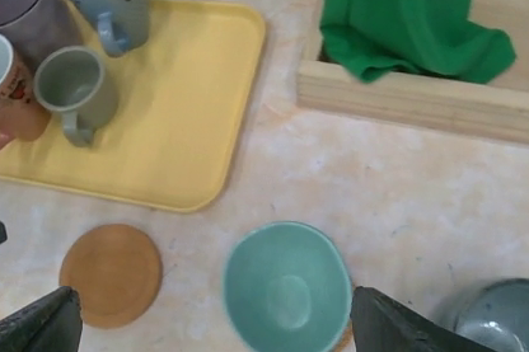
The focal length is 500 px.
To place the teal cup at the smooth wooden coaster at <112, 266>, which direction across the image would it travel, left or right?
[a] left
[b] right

[a]

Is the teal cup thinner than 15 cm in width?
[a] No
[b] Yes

[b]

